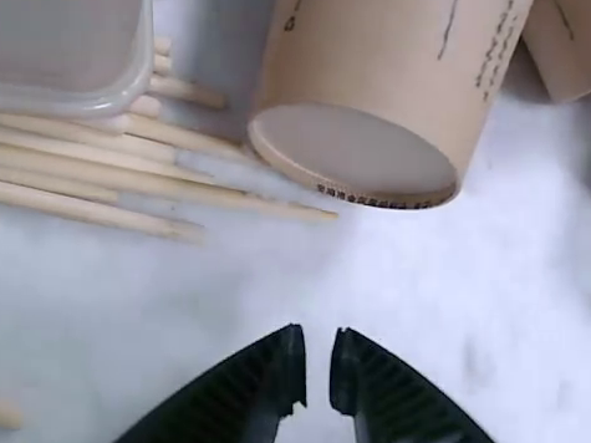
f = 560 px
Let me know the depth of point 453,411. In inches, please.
3.8

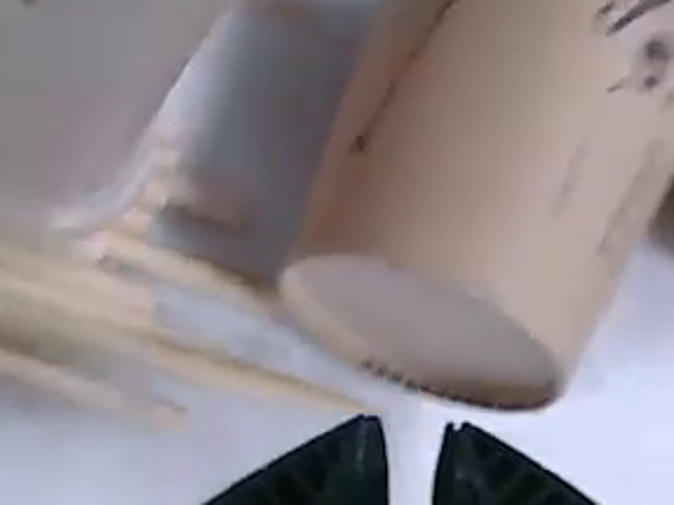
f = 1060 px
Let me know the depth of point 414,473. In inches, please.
8.2

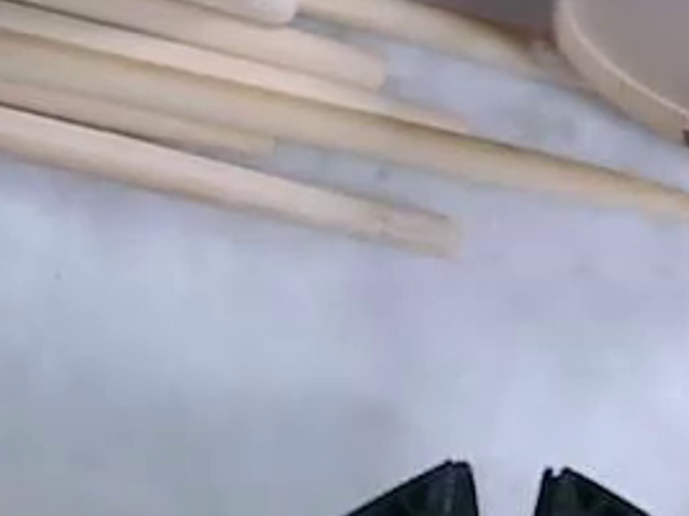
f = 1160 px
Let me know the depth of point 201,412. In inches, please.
5.7

